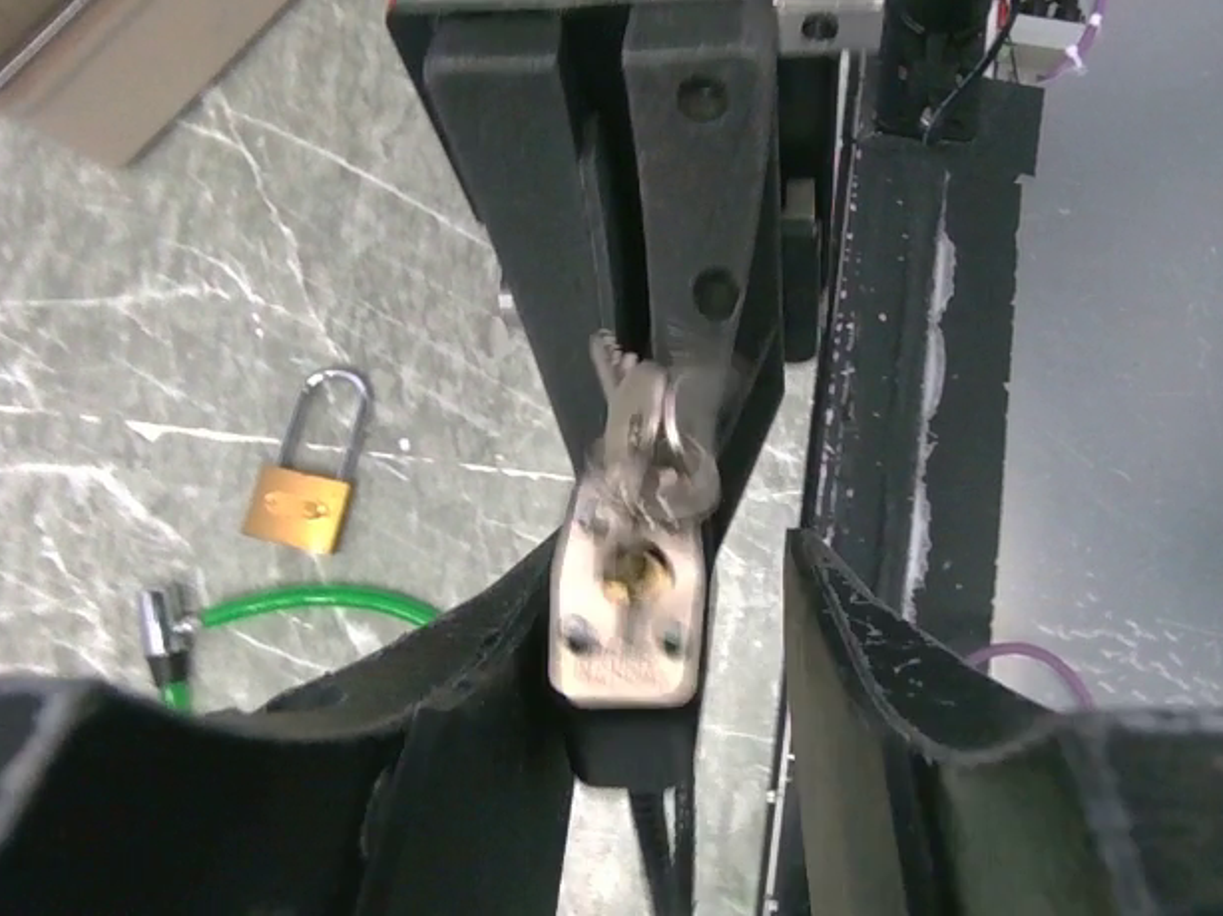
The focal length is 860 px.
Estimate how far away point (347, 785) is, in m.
0.057
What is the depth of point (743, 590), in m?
0.540
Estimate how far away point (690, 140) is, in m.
0.133
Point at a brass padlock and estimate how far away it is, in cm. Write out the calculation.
Location: (299, 502)
Edges: (286, 545), (341, 368)
Span in the image = √((341 − 286)² + (545 − 368)²) = 185 px
Actual span ≈ 11.6 cm
Depth = focal length × actual span ÷ span in the image = 860 × 11.6 ÷ 185 = 53.9 cm
